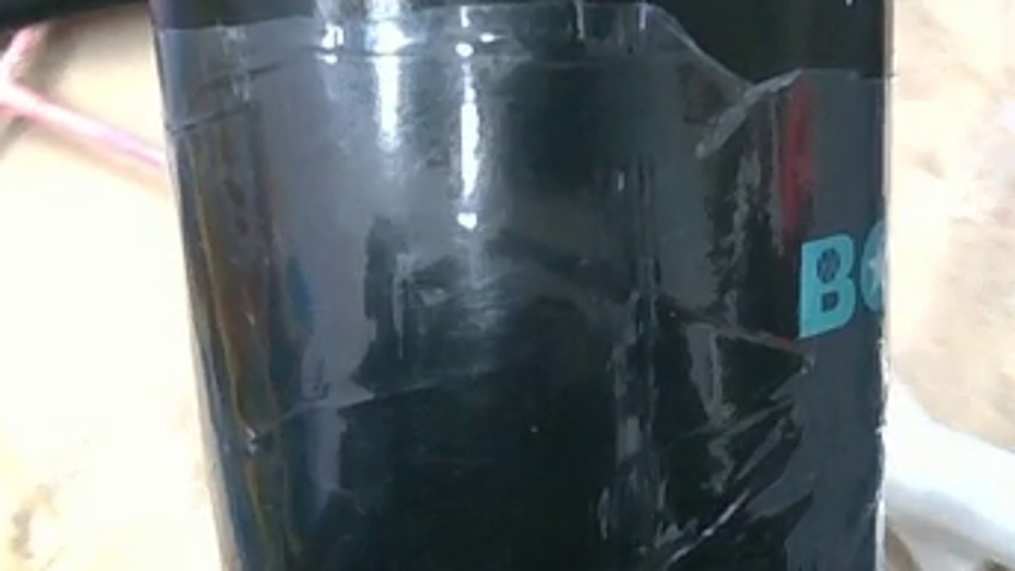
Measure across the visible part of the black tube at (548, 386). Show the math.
Actual size ≈ 5.7 cm
Edges: (202, 386), (880, 386)
Apparent size = 880 - 202 = 678 px
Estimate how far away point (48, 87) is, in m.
0.436
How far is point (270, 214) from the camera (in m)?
0.084
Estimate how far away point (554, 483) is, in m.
0.085
